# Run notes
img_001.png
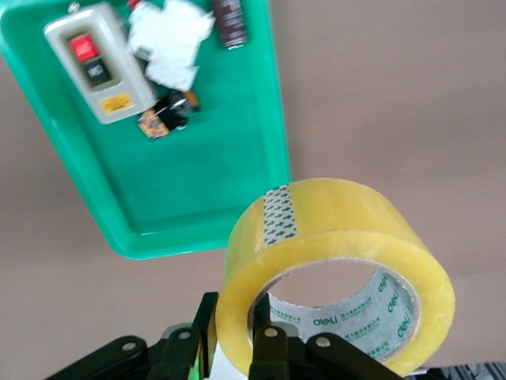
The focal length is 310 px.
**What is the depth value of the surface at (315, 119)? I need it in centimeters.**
Approximately 37.4 cm.

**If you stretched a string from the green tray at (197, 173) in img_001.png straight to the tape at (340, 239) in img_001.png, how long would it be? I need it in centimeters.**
Approximately 30.9 cm.

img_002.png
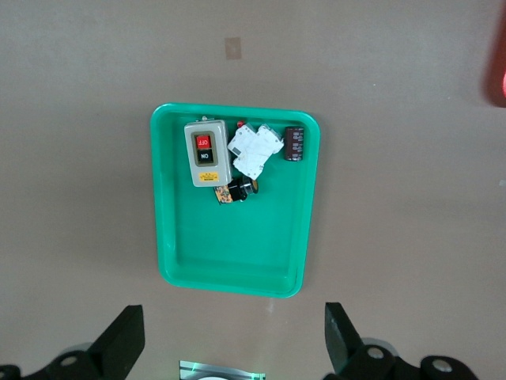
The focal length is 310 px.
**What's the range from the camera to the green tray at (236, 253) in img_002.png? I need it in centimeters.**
Approximately 57.1 cm.

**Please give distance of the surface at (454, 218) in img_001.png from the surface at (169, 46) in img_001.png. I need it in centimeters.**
Approximately 46.1 cm.

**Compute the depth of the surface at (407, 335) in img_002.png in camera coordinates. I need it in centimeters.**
Approximately 59.4 cm.

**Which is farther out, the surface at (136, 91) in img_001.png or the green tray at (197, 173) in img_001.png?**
The green tray at (197, 173) in img_001.png.

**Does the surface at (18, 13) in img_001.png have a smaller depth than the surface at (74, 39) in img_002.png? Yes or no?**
Yes.

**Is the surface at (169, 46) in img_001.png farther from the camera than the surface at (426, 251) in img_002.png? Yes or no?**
No.

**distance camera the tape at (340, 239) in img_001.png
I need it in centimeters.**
Approximately 12.1 cm.

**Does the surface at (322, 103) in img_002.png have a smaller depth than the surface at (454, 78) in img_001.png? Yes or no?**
No.

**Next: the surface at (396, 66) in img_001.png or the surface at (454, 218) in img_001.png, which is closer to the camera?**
The surface at (396, 66) in img_001.png.

